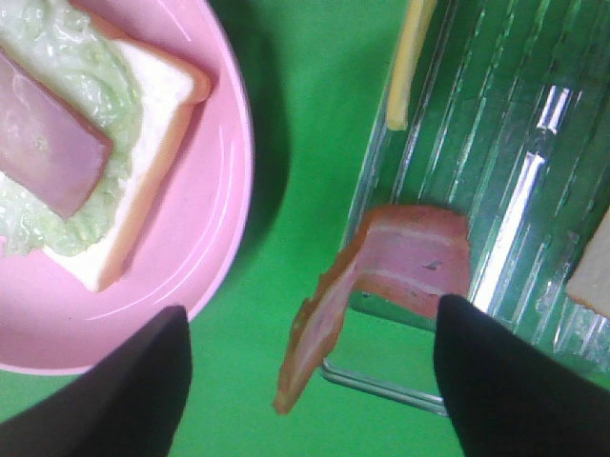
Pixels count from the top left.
pixel (x=455, y=394) compared to pixel (x=483, y=208), nearer: pixel (x=455, y=394)
pixel (x=193, y=172) compared to pixel (x=363, y=224), nearer: pixel (x=363, y=224)
pixel (x=478, y=221) distance from viewpoint: 20cm
pixel (x=427, y=428) camera distance: 23cm
pixel (x=360, y=328) depth from viewpoint: 22cm
pixel (x=455, y=394) distance from pixel (x=427, y=428): 14cm
Euclidean distance pixel (x=193, y=172) to pixel (x=483, y=208): 13cm
distance between pixel (x=363, y=224) and pixel (x=478, y=221): 6cm
